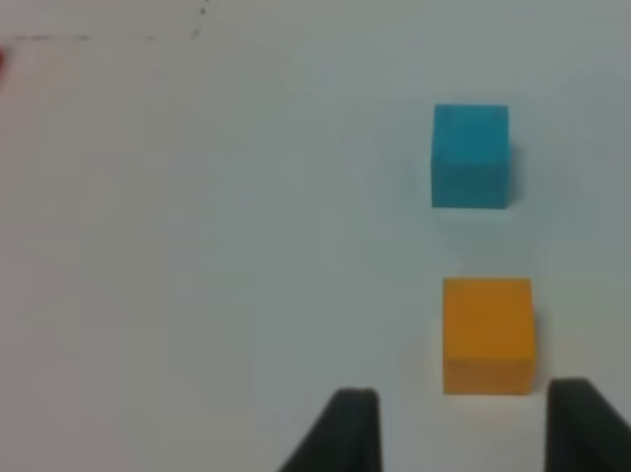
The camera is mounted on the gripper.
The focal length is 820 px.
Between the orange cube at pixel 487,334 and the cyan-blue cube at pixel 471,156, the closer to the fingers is the orange cube.
